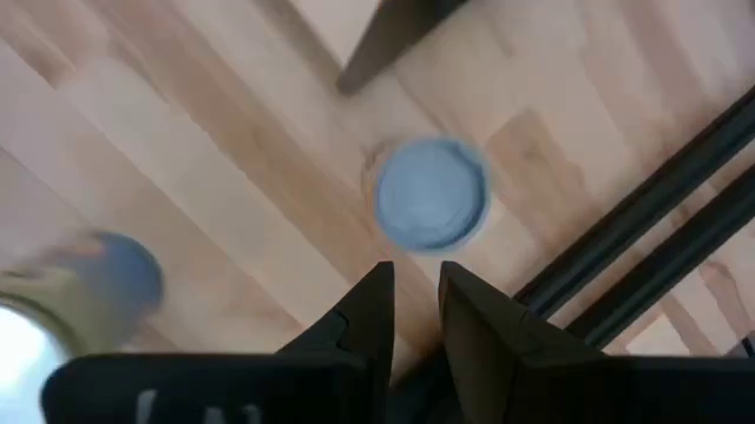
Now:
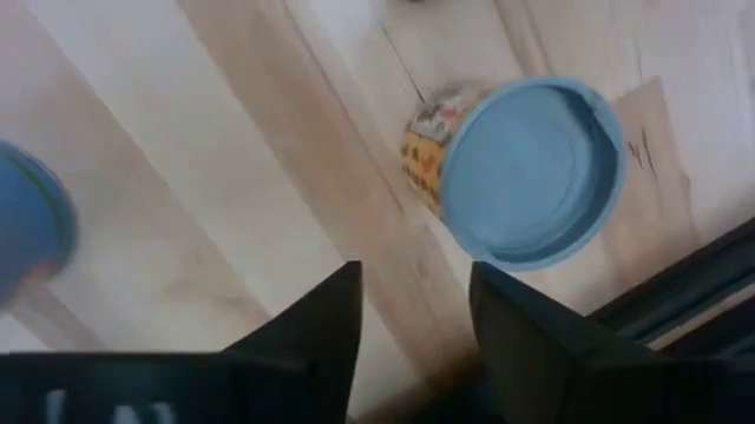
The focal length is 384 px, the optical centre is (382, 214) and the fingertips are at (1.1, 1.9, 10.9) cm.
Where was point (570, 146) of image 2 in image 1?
[458, 172]
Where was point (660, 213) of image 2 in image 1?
[562, 197]
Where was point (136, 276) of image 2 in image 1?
[205, 305]
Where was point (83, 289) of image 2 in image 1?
[171, 319]
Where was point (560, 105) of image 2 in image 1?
[445, 152]
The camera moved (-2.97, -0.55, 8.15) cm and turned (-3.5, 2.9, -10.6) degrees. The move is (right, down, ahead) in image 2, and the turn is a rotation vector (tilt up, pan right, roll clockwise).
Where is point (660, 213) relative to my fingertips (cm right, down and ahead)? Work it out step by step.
In image 1: (562, 197)
Lens distortion: small
Corrected for the turn = (562, 197) rotated by (3.5, -2.9, 10.6) degrees = (541, 205)
Disparity in x = 541 - 660 = -119 px
Pixels from centre = 541 - 382 = 159 px
Depth = (focal length · move right - pixels from centre · move ahead) / disparity = (384 · (-2.97) - 159 · 8.15) / (-119) = (-1140.48 - 1295.85) / (-119) = -2436.33 / (-119) = 20.5 cm
Right of the camera ≈ 15.1 cm
Down from the camera ≈ -0.1 cm
From the fingertips = (right, down, depth) - fingertips = (15.1, -0.1, 20.5) - (1.1, 1.9, 10.9) = (14.0, -2.0, 9.6) cm
Between the fingers? no
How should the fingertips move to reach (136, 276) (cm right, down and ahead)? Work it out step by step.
In image 1: (205, 305)
Lens distortion: small
Corrected for the turn = (205, 305) rotated by (3.5, -2.9, 10.6) degrees = (171, 246)
Disparity in x = 171 - 136 = 35 px
Pixels from centre = 171 - 382 = -211 px
Depth = (focal length · move right - pixels from centre · move ahead) / disparity = (384 · (-2.97) - (-211) · 8.15) / 35 = (-1140.48 - (-1719.65)) / 35 = 579.17 / 35 = 16.5 cm
Right of the camera ≈ -10.7 cm
Down from the camera ≈ 2.7 cm
From the fingertips = (right, down, depth) - fingertips = (-10.7, 2.7, 16.5) - (1.1, 1.9, 10.9) = (-11.8, 0.8, 5.6) cm
Between the fingers? no
